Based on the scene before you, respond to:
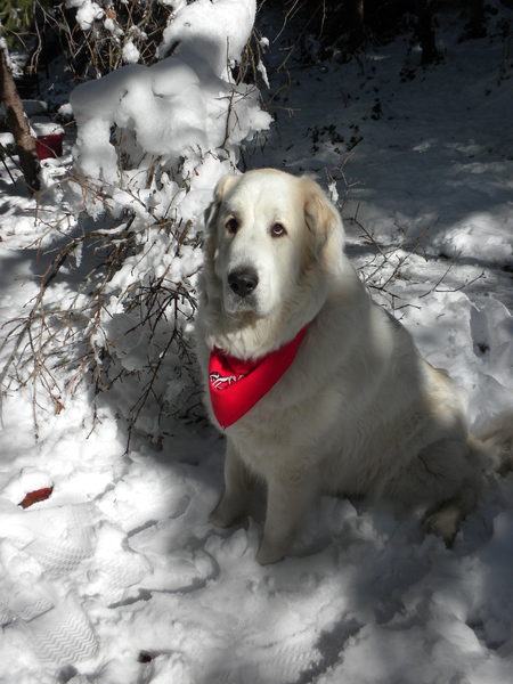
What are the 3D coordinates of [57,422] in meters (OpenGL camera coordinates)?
(-1.19, -0.48, -2.96)

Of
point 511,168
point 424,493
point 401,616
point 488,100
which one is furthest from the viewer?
point 488,100

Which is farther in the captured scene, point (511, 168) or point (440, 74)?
point (440, 74)

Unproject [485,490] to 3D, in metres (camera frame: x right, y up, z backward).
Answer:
(1.12, -0.73, -2.43)

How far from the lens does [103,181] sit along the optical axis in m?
2.83

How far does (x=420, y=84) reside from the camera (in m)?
9.28

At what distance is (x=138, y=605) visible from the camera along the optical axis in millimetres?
2035

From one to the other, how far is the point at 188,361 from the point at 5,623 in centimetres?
171

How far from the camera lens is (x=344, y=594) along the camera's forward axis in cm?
206

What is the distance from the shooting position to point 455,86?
886cm

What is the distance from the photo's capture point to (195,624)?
6.49 ft

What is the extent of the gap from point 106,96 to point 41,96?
9.68m

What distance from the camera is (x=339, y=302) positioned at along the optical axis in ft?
6.95

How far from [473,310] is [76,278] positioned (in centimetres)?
324

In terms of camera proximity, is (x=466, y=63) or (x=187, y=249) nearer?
(x=187, y=249)

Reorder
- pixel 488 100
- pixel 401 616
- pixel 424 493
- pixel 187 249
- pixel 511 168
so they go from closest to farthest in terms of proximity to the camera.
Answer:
pixel 401 616 < pixel 424 493 < pixel 187 249 < pixel 511 168 < pixel 488 100

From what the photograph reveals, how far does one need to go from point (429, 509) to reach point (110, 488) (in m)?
1.64

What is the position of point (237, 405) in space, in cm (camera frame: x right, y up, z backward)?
(-8, -26, -208)

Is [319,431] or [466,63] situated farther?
[466,63]

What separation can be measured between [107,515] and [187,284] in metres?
1.39

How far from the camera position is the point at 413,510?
7.86 ft

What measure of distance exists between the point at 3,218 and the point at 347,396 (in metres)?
4.75

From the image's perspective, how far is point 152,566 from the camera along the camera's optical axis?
2.25 metres
